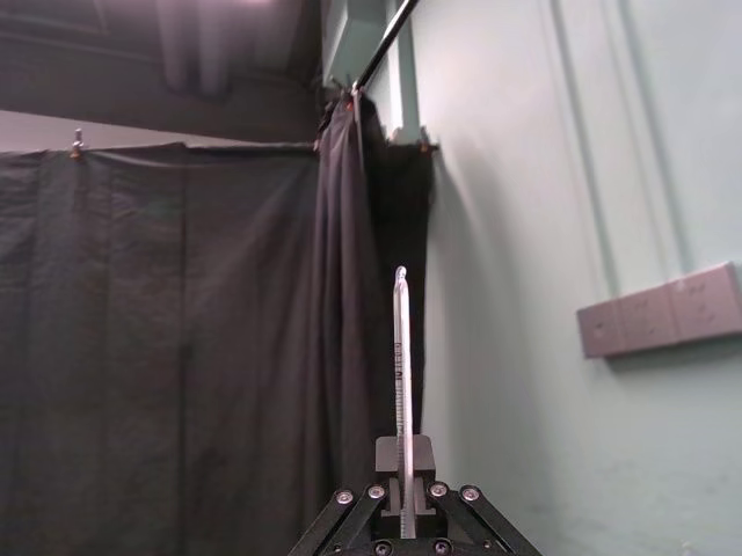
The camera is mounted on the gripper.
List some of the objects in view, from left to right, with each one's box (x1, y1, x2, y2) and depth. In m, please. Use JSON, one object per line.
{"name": "black curtain", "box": [0, 104, 431, 556], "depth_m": 1.170}
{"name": "black curtain rod", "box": [354, 0, 420, 89], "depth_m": 0.923}
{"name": "wall socket panel", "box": [577, 263, 742, 358], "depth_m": 0.586}

